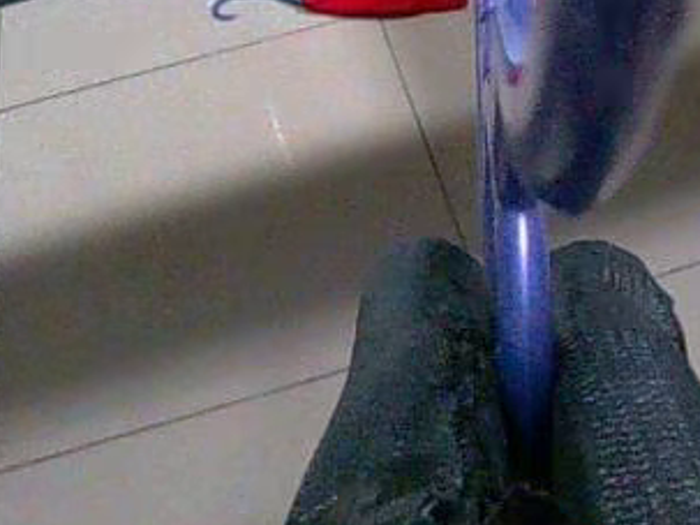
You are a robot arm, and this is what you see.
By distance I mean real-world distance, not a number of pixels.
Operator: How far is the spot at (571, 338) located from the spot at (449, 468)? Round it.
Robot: About 2 cm.
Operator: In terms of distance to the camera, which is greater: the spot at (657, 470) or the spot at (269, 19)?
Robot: The spot at (269, 19).
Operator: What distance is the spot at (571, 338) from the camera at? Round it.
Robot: About 7 cm.
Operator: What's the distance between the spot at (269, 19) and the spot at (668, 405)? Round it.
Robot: About 127 cm.
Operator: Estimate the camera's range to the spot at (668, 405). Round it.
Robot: About 6 cm.
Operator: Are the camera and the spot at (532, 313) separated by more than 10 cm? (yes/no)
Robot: No.
